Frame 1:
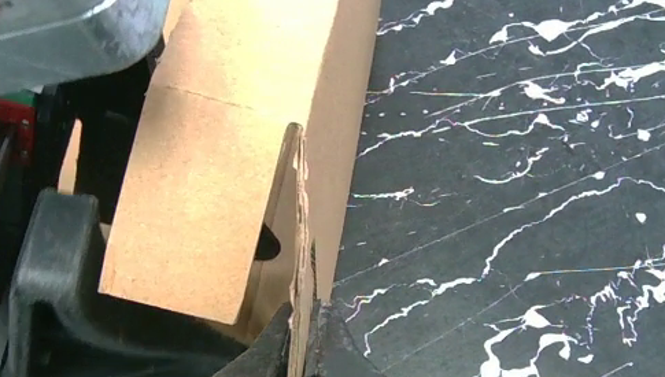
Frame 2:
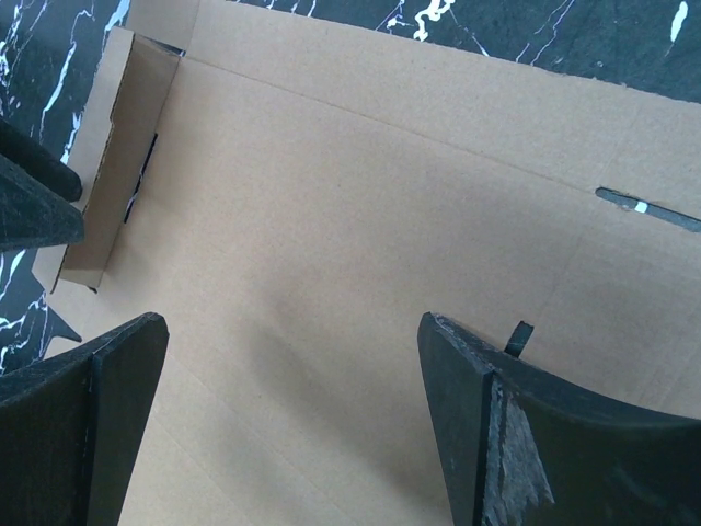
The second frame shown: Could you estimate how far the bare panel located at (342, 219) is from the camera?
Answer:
It's 17.7 cm away.
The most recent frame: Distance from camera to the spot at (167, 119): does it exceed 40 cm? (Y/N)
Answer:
N
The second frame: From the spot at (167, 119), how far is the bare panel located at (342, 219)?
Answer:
approx 11.9 cm
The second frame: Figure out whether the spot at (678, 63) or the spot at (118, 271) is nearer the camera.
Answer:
It's the spot at (678, 63).
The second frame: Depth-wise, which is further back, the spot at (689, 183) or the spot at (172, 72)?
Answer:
The spot at (172, 72) is deeper.
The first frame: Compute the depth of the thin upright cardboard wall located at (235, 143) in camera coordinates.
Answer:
The camera is 12.3 cm from the thin upright cardboard wall located at (235, 143).
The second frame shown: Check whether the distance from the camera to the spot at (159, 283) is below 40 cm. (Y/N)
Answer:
Y
